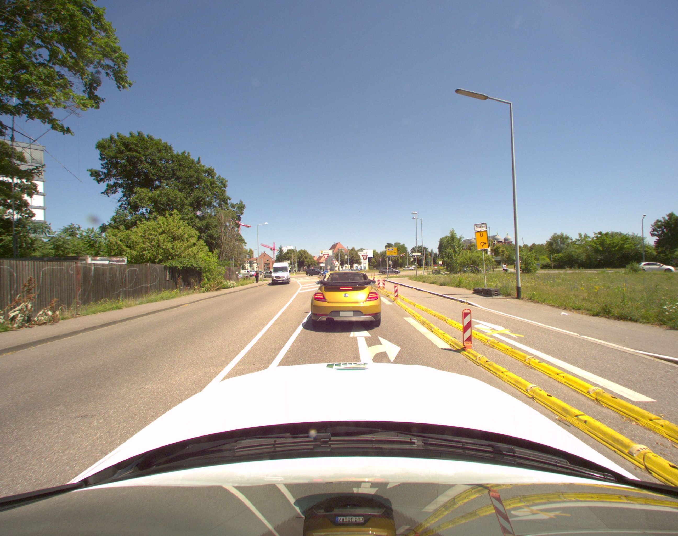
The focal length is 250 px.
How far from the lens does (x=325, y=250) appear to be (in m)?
36.2

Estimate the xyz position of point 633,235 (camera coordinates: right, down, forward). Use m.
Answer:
(62.39, -6.50, 54.65)

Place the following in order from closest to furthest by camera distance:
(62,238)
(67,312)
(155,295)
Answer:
(67,312)
(155,295)
(62,238)

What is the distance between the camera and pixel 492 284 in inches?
575

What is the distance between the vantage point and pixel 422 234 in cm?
4319

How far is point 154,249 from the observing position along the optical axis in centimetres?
1998

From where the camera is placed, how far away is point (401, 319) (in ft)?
23.9

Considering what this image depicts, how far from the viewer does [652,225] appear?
48.5m

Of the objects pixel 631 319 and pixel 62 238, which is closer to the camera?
pixel 631 319

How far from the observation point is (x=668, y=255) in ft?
167

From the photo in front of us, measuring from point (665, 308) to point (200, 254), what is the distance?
2591cm

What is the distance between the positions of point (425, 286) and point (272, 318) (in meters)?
13.8

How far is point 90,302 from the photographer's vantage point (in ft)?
33.7

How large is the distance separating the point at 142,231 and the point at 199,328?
17.4 metres

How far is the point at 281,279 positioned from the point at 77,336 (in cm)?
2151

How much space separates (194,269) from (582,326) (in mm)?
21352

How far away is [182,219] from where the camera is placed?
2388cm

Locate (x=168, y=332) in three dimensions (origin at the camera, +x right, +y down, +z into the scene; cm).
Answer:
(-474, 176, 686)

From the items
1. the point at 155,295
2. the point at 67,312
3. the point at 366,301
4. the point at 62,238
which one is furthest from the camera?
the point at 62,238

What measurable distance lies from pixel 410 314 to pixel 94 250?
34.0 metres

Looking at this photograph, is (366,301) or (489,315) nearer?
(366,301)

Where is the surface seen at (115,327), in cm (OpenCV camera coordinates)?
(-712, 189, 792)

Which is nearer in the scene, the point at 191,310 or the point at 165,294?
the point at 191,310
